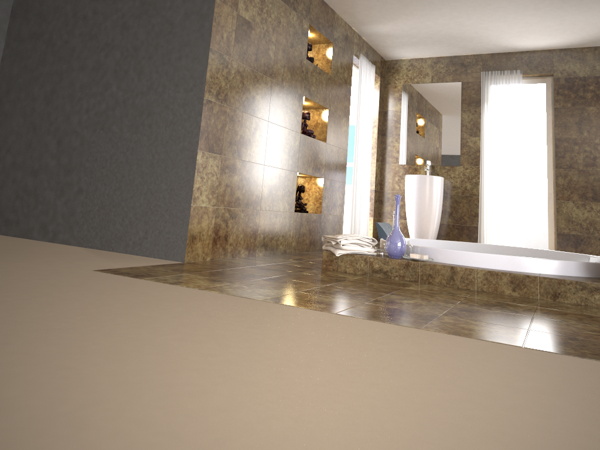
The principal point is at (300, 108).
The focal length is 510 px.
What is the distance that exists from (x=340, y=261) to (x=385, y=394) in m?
2.30

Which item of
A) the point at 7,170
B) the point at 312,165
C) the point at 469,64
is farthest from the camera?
the point at 469,64

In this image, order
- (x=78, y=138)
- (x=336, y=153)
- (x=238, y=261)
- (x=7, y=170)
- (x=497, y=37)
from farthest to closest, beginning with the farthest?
(x=497, y=37), (x=336, y=153), (x=7, y=170), (x=78, y=138), (x=238, y=261)

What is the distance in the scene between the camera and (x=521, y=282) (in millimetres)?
2874

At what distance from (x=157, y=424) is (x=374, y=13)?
491cm

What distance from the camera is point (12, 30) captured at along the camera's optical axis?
4574 millimetres

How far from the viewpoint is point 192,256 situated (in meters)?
3.26

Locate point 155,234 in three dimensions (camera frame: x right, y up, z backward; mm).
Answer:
(-954, -833, -3346)

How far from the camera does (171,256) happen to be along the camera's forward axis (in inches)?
128

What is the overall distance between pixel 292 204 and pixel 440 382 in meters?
3.29

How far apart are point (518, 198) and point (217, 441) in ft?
18.7

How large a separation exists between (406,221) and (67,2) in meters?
4.58

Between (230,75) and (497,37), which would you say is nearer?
(230,75)

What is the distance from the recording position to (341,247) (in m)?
3.36

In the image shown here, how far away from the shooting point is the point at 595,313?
8.08ft

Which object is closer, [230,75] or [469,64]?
[230,75]

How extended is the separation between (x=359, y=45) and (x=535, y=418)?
5.23m

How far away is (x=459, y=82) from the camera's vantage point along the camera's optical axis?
6473 millimetres

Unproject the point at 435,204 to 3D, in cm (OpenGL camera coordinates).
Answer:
(159, -113, -595)

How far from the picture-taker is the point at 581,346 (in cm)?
173

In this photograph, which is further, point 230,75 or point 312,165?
point 312,165

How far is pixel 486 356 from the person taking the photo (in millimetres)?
1507

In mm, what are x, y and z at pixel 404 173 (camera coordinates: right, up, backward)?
(1347, -837, -6557)
